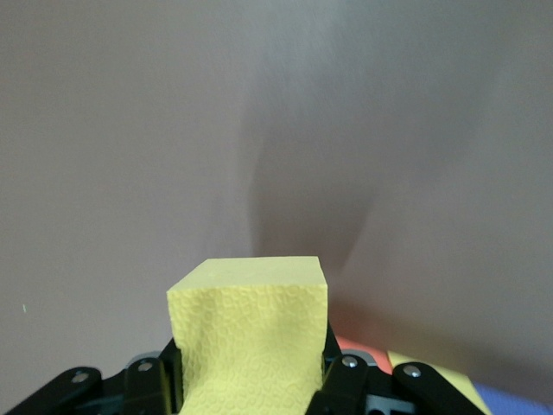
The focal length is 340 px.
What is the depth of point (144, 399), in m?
0.089
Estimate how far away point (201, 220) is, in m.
0.237
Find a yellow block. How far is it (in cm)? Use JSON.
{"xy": [248, 316], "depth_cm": 12.1}
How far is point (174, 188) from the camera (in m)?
0.234
